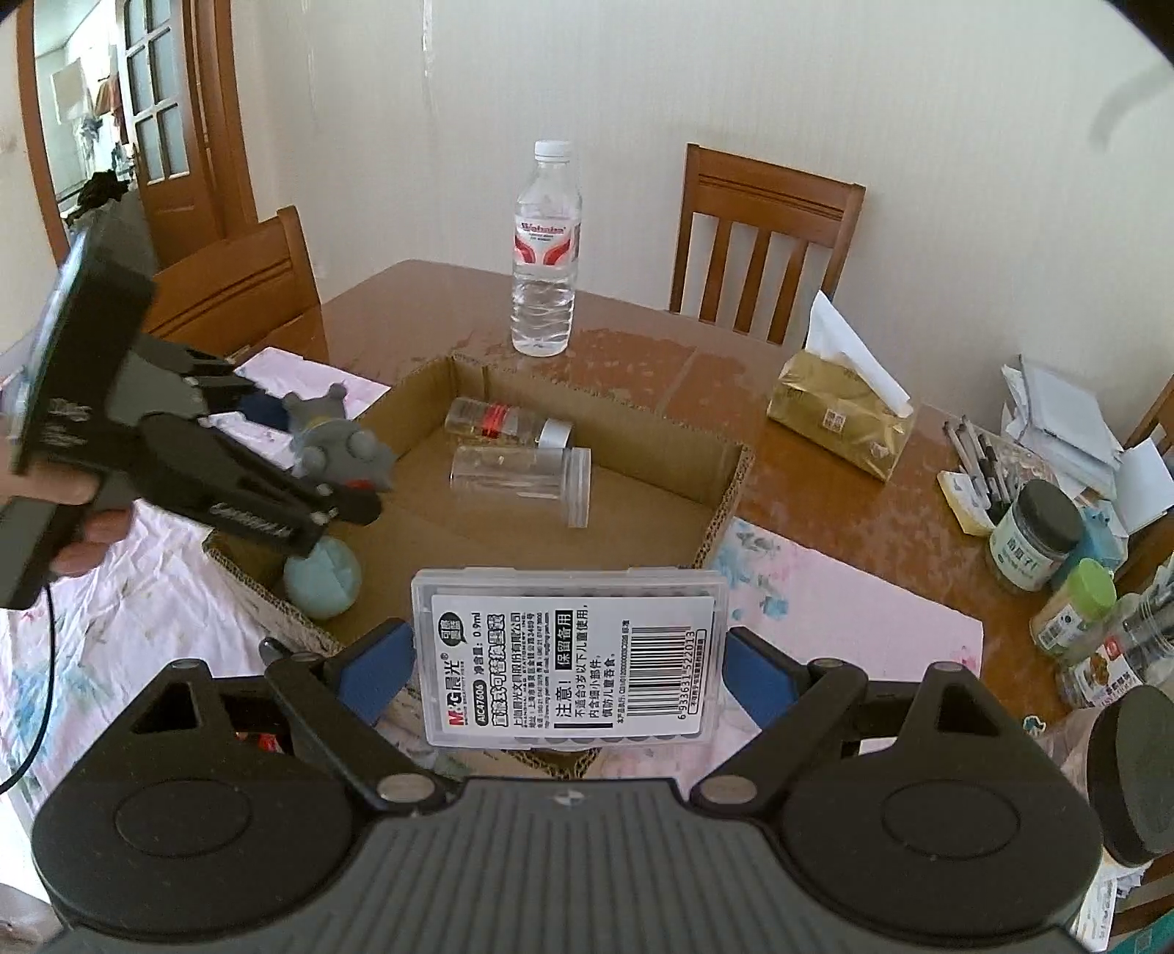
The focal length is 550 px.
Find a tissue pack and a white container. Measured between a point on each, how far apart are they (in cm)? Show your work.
Tissue pack: at (825, 402), depth ≈ 43.8 cm
White container: at (527, 660), depth ≈ 13.1 cm
Difference in the image plane ≈ 26.7 cm
Depth difference = 43.8 - 13.1 = 30.7 cm
Straight-line distance = √(difference in the image plane² + depth difference²) = √(26.7² + 30.7²) = 40.7 cm
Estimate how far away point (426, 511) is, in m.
0.38
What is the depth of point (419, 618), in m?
0.13
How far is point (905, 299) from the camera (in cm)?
98.1
